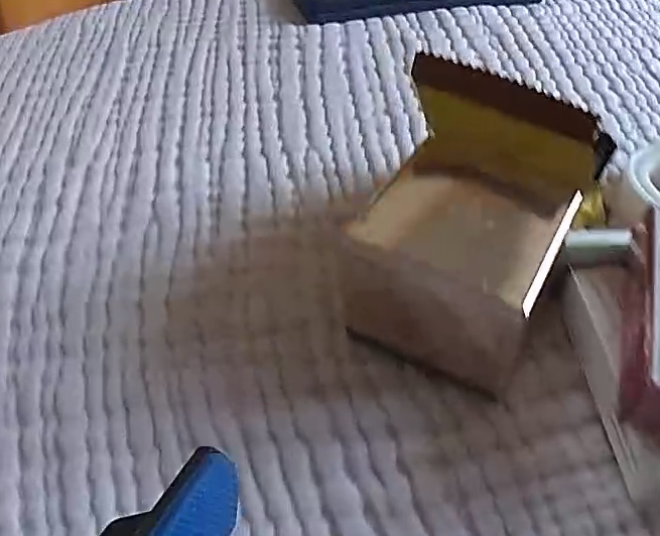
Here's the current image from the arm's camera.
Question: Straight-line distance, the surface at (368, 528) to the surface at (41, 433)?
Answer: The segment joining the surface at (368, 528) and the surface at (41, 433) has a length of 4.3 inches.

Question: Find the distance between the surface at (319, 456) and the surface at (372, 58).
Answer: Measured point to point, the surface at (319, 456) and the surface at (372, 58) are 8.7 inches apart.

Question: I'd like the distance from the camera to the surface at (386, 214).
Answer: The depth of the surface at (386, 214) is 6.8 inches.

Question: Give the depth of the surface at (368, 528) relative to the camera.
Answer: The distance from the camera to the surface at (368, 528) is 6.4 inches.

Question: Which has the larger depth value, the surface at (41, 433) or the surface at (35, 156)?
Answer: Comparing the surface at (35, 156) and the surface at (41, 433), the more distant object is the surface at (35, 156).

